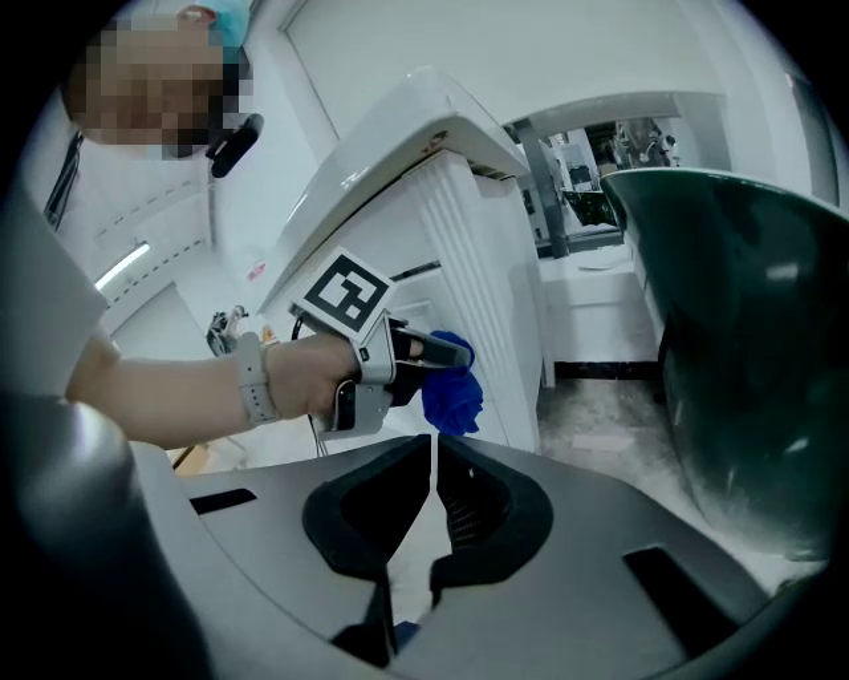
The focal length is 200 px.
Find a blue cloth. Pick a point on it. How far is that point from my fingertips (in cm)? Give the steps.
Where the fingertips would meet: at (416, 430), depth ≈ 10.7 cm
Blue cloth: at (453, 395), depth ≈ 21.3 cm
Forward = object depth − fingertip depth = 21.3 − 10.7 = 10.6 cm
Right of the fingertips ≈ 3.4 cm
Down from the fingertips ≈ 1.2 cm
Total distance = √(forward² + right² + down²) = √(10.6² + 3.4² + 1.2²) = 11.2 cm
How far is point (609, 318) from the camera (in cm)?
50.9
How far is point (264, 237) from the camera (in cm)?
134.5
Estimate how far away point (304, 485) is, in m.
0.057
